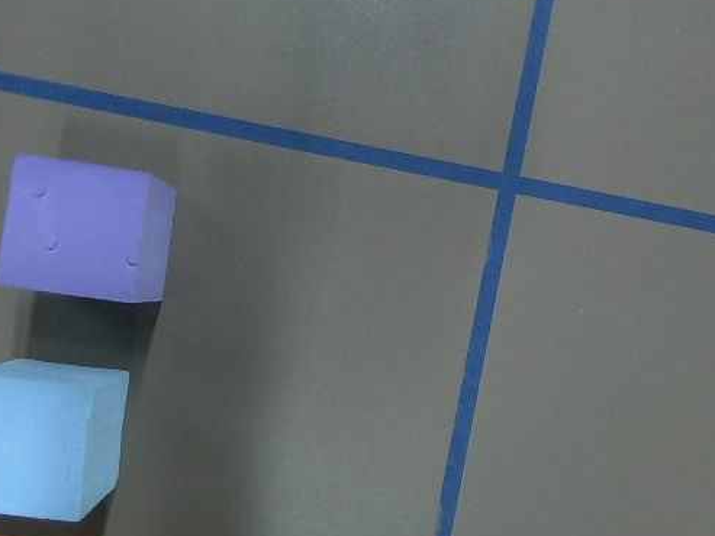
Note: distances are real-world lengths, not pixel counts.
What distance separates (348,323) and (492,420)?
0.097 meters

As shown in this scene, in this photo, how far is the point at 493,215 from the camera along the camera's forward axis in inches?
14.73

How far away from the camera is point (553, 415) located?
1.227 feet

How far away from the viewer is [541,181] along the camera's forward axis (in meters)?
0.377

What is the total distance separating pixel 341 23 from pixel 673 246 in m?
0.225

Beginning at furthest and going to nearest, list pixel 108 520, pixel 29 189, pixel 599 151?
1. pixel 599 151
2. pixel 108 520
3. pixel 29 189

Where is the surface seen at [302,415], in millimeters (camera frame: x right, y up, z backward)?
(-30, -80, -364)

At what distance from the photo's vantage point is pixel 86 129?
0.360 meters

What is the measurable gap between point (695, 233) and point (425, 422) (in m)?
0.187

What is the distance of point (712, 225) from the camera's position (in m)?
0.383

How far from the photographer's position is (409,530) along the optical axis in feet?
1.203

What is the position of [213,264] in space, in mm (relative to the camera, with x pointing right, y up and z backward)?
(-78, 2, -363)

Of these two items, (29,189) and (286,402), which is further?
(286,402)

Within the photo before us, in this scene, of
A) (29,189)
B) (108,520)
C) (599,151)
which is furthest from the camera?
(599,151)

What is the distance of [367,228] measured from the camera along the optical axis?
0.369 metres

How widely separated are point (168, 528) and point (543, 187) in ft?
0.911

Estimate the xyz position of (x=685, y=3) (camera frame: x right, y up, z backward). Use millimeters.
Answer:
(187, 151, -385)

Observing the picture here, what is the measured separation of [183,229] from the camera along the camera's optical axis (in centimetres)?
36.2

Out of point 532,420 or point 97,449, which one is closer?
point 97,449

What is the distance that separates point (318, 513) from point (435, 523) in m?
0.065

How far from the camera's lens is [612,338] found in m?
0.377

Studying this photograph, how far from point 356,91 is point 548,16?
0.385 feet
